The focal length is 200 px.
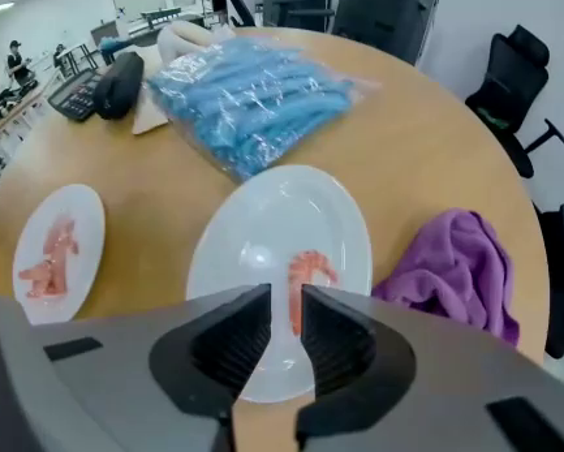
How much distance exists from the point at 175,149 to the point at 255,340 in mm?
202

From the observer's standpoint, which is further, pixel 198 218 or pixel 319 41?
pixel 319 41

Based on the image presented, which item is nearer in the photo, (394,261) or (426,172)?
(394,261)

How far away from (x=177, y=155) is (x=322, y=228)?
0.169m

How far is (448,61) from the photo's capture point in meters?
0.932

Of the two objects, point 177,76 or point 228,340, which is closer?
point 228,340

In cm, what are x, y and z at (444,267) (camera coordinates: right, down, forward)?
(11.9, 3.6, 12.2)

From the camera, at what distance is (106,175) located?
0.179 m

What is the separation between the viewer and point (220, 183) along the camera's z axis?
17.8 cm

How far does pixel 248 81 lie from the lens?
0.602 ft

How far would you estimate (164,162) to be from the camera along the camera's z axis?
18.7cm

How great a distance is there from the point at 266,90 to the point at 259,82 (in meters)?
0.016

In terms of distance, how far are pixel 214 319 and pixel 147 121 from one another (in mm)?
254

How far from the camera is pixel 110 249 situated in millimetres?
150

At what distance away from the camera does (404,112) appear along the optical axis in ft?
0.780

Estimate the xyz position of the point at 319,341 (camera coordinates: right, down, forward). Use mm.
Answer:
(19, 61, 97)

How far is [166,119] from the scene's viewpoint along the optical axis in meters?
0.203

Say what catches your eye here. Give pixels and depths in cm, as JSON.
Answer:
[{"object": "shrimp", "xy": [297, 270], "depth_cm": 14.8}, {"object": "plate", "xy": [267, 231], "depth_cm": 15.7}]
